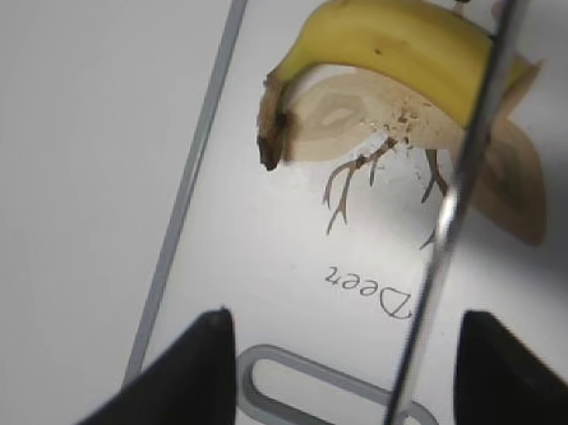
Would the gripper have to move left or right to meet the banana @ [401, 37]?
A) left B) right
B
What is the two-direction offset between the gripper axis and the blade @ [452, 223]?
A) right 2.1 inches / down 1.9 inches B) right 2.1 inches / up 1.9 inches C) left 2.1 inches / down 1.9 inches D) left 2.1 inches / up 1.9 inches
A
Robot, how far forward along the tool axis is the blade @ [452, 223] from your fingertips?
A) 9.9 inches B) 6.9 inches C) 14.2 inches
B
